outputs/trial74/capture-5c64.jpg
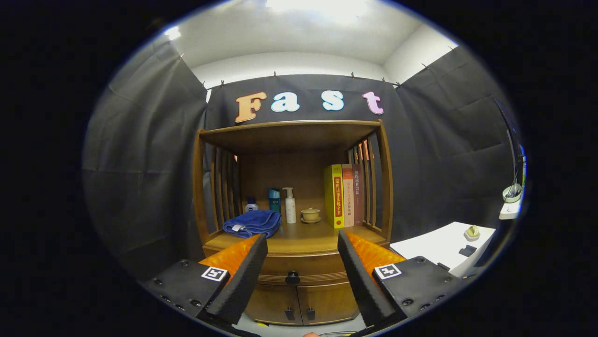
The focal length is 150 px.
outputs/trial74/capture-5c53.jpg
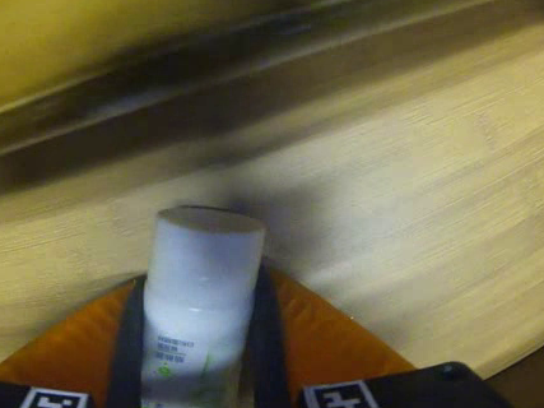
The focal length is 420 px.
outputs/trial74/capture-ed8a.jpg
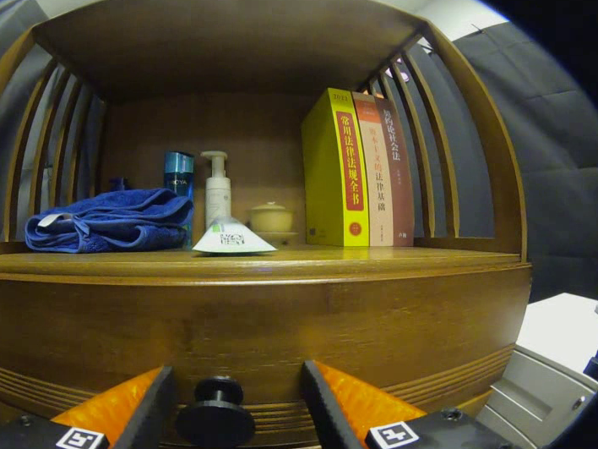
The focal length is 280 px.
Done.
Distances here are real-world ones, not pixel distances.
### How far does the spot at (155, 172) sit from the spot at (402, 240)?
Straight-line distance, the spot at (402, 240) to the spot at (155, 172): 488 mm.

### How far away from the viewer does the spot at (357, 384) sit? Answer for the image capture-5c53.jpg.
The range from the camera to the spot at (357, 384) is 86 mm.

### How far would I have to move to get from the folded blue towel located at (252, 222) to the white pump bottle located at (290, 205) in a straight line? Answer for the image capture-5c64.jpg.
The white pump bottle located at (290, 205) lies at a distance from the folded blue towel located at (252, 222) of about 231 mm.

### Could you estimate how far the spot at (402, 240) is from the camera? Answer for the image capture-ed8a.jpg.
The z-distance from the camera to the spot at (402, 240) is 440 mm.

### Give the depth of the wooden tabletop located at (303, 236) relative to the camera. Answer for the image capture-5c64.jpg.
The scene depth at the wooden tabletop located at (303, 236) is 497 mm.

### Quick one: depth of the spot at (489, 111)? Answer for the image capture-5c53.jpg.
The depth of the spot at (489, 111) is 156 mm.

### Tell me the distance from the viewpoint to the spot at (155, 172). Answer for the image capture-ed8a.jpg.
Measured from the camera, the spot at (155, 172) is 502 mm away.

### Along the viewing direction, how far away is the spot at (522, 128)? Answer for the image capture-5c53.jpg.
Looking through the camera, the spot at (522, 128) is about 161 mm away.

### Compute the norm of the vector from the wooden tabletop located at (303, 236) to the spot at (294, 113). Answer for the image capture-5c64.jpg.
The real-world distance between the wooden tabletop located at (303, 236) and the spot at (294, 113) is approximately 1024 mm.

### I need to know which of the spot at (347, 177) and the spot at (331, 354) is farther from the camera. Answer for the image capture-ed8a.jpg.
Of the spot at (347, 177) and the spot at (331, 354), the more remote from the camera is the spot at (347, 177).

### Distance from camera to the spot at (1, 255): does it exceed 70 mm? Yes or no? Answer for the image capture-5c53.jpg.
Yes

